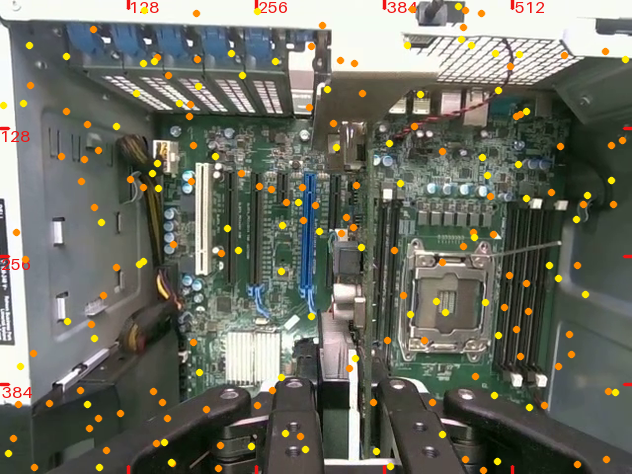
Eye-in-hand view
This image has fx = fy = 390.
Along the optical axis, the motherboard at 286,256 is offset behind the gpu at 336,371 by 19.2cm.
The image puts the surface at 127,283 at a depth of 26.7cm.
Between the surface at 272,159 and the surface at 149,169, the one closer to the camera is the surface at 149,169.
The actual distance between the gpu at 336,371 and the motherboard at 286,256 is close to 19.6cm.
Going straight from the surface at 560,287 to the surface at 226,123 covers 29.9cm.
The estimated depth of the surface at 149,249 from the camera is 29.9cm.
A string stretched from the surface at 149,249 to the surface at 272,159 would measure 11.7cm.
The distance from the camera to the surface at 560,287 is 31.6cm.
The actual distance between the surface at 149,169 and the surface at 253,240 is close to 9.6cm.
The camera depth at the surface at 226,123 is 30.0cm.
